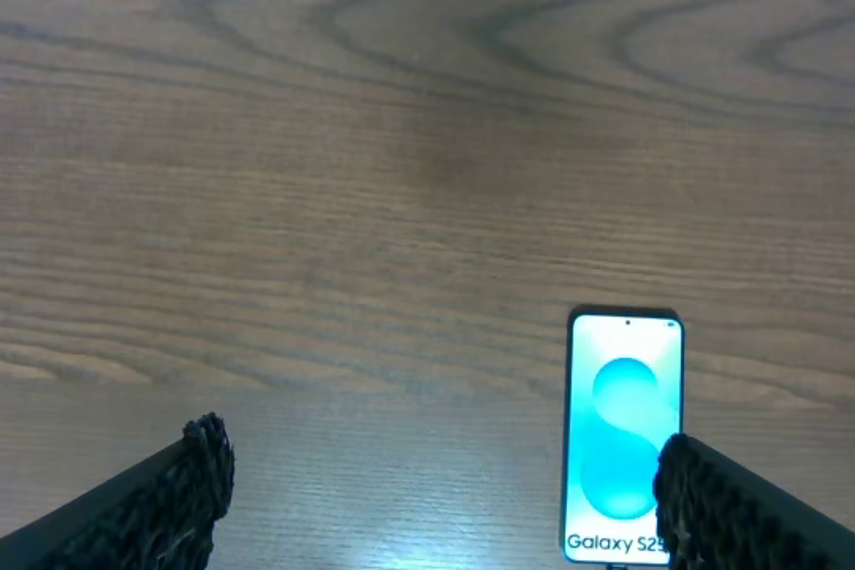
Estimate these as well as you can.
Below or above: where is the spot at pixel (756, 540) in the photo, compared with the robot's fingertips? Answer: below
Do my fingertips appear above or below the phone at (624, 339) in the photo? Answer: below
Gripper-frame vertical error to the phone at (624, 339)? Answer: down: 10.5 centimetres
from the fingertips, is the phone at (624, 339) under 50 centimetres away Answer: yep
